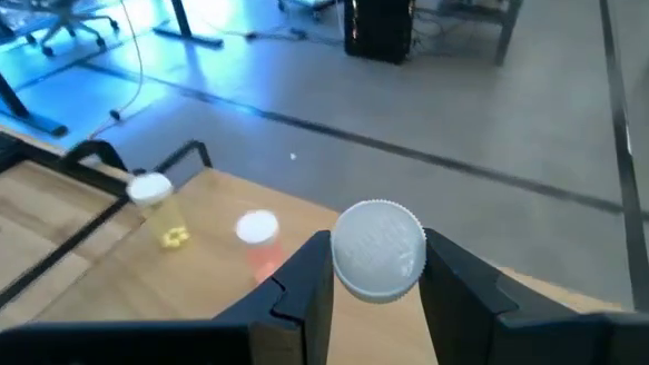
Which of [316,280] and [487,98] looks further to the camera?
[487,98]

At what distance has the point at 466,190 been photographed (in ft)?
5.559

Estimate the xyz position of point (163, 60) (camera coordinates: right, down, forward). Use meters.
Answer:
(-1.241, -0.941, 2.839)

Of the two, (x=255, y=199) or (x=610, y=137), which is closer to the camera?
(x=255, y=199)

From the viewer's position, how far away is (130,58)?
9.450 ft

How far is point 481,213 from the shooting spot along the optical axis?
62.57 inches

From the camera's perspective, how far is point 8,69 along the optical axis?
9.063 ft

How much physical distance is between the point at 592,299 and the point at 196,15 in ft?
12.722

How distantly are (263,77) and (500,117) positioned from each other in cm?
161.7

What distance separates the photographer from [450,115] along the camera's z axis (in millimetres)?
2172

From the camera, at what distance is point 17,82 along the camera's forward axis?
2630mm

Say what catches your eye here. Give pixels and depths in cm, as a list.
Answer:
- white cap (379,274): 9.3 cm
- medicine bottle (379,250): 9.5 cm

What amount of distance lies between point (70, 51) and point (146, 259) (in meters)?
3.485

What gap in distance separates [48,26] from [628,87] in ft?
14.373

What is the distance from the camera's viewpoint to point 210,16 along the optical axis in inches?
134.42

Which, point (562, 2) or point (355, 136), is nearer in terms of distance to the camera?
point (355, 136)

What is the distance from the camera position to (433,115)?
7.148ft

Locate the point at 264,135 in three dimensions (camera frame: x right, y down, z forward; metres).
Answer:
(-0.342, -0.273, 2.102)
